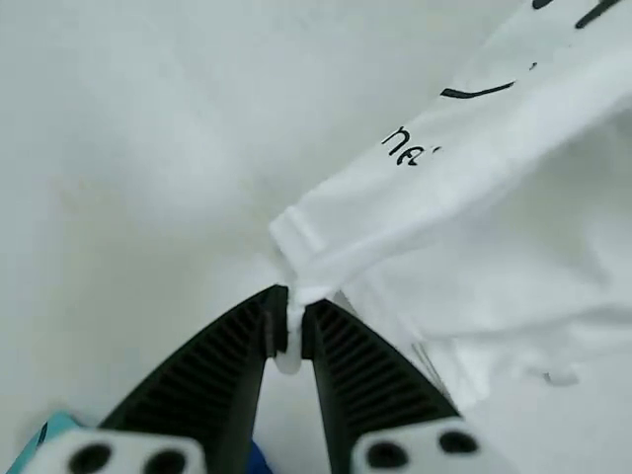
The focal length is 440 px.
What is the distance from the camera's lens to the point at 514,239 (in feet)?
0.716

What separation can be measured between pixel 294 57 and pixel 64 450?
20.7 cm

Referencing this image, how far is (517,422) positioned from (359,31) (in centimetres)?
21.6

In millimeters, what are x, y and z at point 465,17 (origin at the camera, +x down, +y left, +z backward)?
(-102, -70, -208)

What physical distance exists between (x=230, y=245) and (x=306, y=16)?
129 millimetres

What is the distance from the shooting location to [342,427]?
0.084m

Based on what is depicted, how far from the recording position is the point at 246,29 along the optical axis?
0.773 ft

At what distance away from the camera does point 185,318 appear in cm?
27.7

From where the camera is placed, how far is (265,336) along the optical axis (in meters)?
0.117

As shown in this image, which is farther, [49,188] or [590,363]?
[49,188]

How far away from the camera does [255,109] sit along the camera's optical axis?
0.242 m

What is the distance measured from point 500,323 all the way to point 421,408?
154mm

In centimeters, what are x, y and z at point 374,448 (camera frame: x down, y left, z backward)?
(3.6, -1.0, -7.5)

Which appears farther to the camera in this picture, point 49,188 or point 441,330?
point 49,188

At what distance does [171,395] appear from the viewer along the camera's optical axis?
3.50 inches

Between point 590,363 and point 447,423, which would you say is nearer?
point 447,423

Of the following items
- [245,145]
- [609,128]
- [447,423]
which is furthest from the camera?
[245,145]

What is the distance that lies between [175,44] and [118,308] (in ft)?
0.542

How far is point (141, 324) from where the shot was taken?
0.286 m

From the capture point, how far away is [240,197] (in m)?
0.253

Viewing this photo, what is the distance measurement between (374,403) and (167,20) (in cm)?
23.8

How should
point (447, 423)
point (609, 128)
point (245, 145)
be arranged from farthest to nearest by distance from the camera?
point (245, 145) → point (609, 128) → point (447, 423)

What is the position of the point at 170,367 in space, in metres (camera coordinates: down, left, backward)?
(0.028, 0.031, -0.095)
